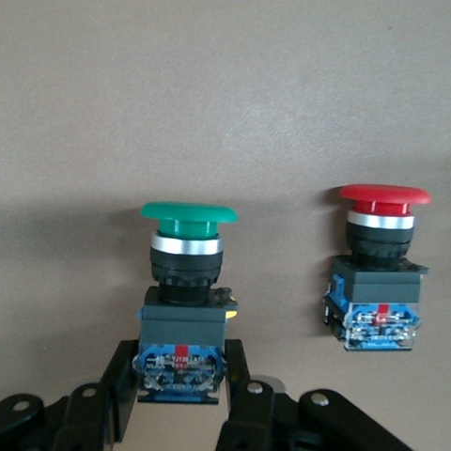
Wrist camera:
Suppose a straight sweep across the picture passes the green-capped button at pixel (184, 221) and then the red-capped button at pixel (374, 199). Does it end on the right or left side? right
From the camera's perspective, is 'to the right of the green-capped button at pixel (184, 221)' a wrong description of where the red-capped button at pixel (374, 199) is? no
